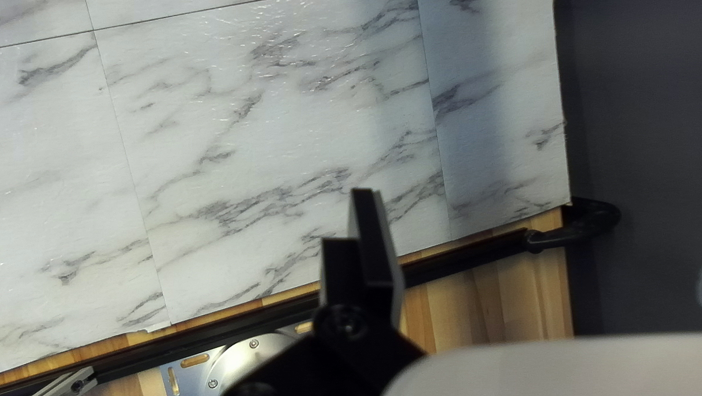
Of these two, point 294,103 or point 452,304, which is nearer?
point 294,103

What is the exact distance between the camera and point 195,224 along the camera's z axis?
1.836 feet

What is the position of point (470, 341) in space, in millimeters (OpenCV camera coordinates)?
(133, 162, 707)

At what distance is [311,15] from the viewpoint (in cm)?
56.8

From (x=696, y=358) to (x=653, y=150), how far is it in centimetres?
62.8

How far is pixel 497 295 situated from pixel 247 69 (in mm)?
379

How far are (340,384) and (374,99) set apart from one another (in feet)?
1.712

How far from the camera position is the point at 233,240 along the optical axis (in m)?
0.575

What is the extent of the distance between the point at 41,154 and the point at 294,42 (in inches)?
9.70

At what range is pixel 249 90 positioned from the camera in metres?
0.558

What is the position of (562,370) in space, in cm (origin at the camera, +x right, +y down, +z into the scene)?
(2.6, 2.1, 7.9)

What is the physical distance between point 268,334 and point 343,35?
30.0cm

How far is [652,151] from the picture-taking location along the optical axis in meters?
0.651

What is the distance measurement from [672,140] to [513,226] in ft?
0.564

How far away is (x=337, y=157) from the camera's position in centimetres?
60.1

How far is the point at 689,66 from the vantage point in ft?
1.942

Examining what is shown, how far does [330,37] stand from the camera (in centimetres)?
57.9

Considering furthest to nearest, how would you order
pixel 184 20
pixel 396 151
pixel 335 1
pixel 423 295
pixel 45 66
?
pixel 423 295 > pixel 396 151 > pixel 335 1 > pixel 184 20 > pixel 45 66

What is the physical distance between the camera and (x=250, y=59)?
554 mm

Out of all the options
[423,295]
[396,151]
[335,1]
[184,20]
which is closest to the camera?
[184,20]

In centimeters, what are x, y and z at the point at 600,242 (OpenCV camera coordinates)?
(28.6, 5.1, 73.7)

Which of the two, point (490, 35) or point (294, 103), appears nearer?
point (294, 103)

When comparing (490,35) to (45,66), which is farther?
(490,35)
